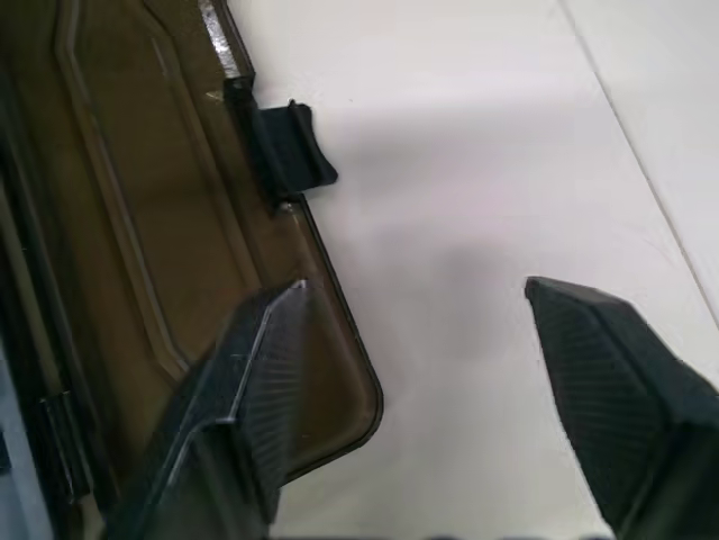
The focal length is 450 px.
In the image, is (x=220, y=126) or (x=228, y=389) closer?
(x=228, y=389)

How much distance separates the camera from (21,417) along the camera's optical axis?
0.11 m

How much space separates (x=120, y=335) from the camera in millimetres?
126

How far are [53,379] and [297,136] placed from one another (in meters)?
0.10

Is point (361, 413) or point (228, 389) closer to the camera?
point (228, 389)

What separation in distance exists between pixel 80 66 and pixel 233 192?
0.216ft

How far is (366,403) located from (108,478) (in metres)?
0.07

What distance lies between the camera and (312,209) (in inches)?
5.71

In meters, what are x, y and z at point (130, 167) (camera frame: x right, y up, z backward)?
(-0.070, 0.032, -0.137)

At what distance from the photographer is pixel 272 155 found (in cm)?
14.3

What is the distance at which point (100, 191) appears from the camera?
133 mm

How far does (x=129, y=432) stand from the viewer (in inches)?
4.79

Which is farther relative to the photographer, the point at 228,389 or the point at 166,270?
the point at 166,270

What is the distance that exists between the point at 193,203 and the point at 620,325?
118 mm

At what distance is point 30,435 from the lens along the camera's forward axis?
0.361ft

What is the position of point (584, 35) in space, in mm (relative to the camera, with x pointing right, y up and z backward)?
(105, 107, -202)

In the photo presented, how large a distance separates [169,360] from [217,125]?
3.02 inches

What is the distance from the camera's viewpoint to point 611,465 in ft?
0.23

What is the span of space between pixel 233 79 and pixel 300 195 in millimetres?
49

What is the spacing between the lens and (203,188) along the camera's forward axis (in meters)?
0.14

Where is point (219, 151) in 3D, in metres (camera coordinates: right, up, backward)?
(-0.044, 0.038, -0.144)
